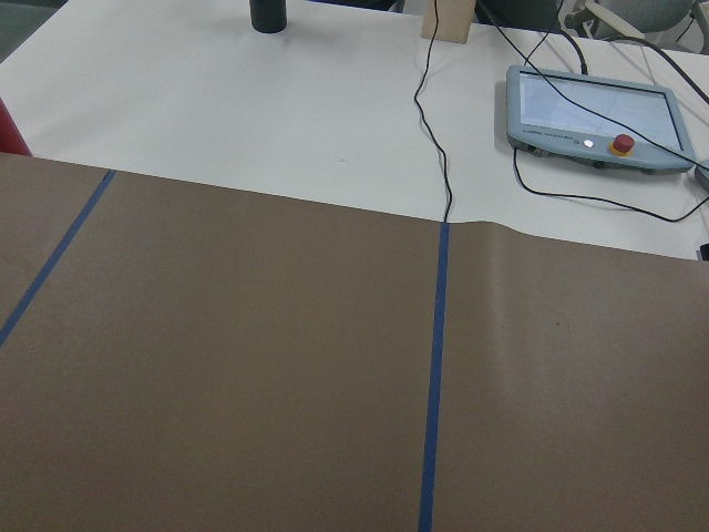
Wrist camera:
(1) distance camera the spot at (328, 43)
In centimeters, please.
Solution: roughly 100.2 cm
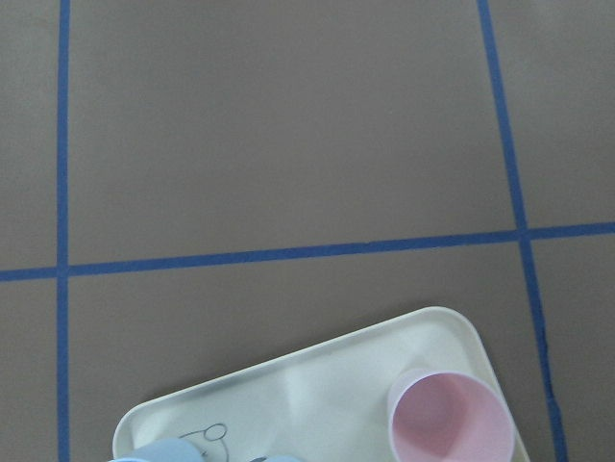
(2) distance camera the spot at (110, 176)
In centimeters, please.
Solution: roughly 40.1 cm
